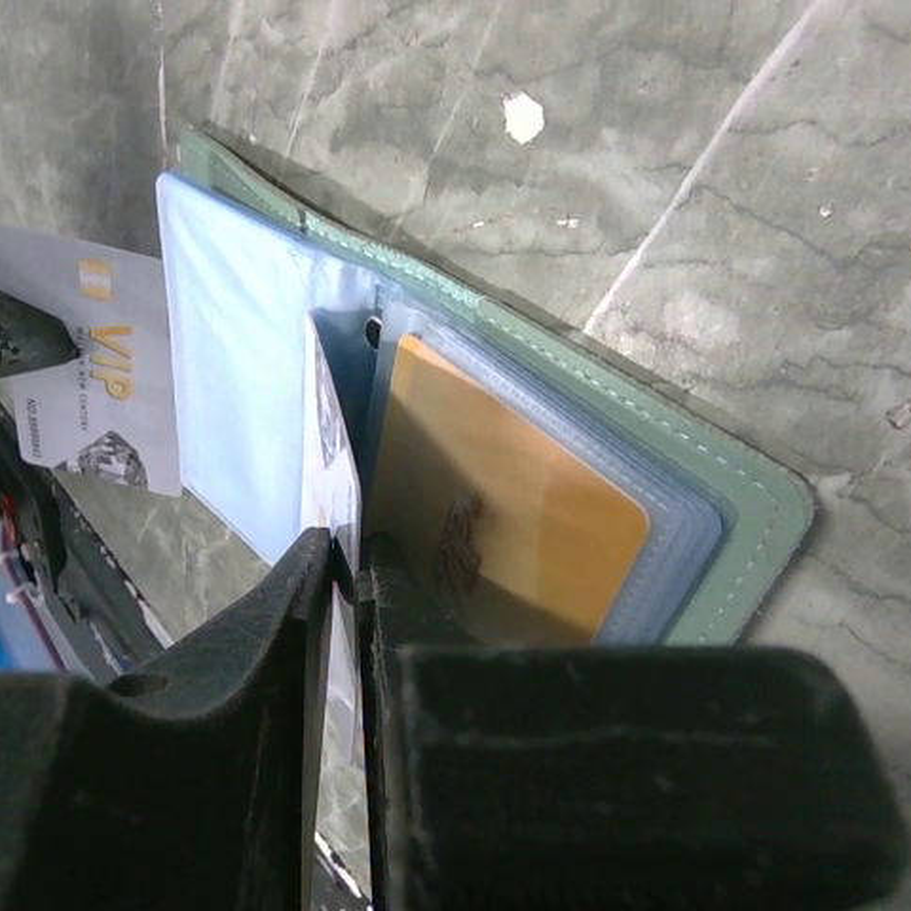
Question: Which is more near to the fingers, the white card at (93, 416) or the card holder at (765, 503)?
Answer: card holder

